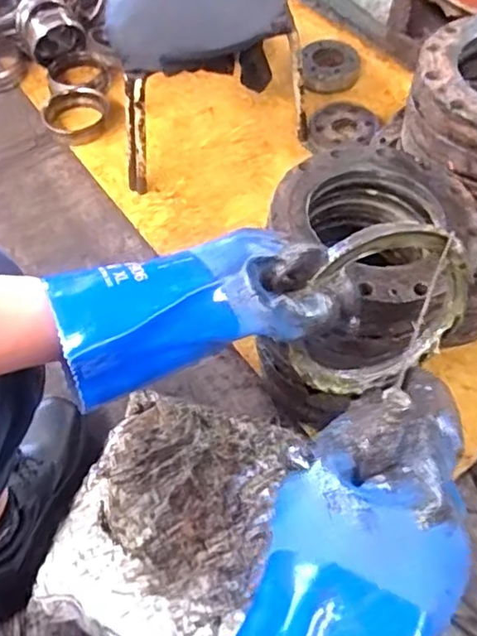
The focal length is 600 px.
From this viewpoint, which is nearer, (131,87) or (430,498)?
(430,498)

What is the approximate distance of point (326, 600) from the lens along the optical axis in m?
0.266

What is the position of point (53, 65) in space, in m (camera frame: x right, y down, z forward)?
(-0.401, -0.545, 1.199)

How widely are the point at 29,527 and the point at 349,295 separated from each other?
0.495 metres

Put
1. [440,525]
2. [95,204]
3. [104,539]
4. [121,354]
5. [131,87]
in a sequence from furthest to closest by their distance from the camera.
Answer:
[95,204] → [131,87] → [104,539] → [121,354] → [440,525]

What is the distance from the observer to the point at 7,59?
1.216 meters

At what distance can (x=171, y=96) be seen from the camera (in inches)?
46.49

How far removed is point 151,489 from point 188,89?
2.597ft

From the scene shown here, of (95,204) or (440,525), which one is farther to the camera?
(95,204)

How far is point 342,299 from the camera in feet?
1.513

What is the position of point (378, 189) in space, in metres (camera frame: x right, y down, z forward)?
(0.148, -0.141, 0.653)

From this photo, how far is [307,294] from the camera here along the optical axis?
0.446 meters

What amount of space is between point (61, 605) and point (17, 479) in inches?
5.65

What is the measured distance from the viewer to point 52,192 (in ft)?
3.509

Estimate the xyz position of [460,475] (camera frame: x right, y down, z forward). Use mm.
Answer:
(271, 189, 827)

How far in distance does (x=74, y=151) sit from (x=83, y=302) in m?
0.823

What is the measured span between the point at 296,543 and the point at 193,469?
54.4 centimetres

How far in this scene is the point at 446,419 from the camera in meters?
0.319

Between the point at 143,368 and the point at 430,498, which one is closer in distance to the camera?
the point at 430,498

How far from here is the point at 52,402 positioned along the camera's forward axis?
2.687 ft

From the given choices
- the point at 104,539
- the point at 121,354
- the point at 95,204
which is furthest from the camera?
the point at 95,204

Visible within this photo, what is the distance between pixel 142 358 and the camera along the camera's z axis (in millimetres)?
394

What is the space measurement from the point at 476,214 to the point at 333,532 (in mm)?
421
